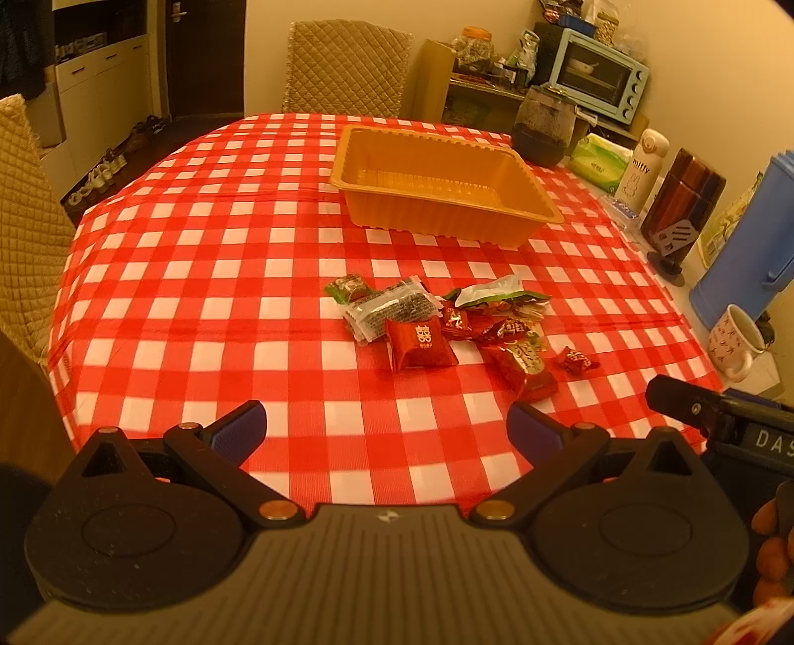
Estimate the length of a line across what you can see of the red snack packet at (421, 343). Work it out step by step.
True span ≈ 3.6 cm
Edges: (419, 322), (424, 366)
Apparent span = sqrt((424 - 419)^2 + (366 - 322)^2) = 44 px
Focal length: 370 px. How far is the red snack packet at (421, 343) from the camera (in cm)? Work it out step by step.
Distance from the camera = focal length * true span / apparent span = 370 * 3.6 / 44 = 30.3 cm
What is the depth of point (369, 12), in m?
1.090
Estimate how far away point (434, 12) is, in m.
1.102
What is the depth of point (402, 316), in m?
0.315
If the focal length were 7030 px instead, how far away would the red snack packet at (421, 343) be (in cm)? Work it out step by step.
Distance from the camera = focal length * true span / apparent span = 7030 * 3.6 / 44 = 575.2 cm
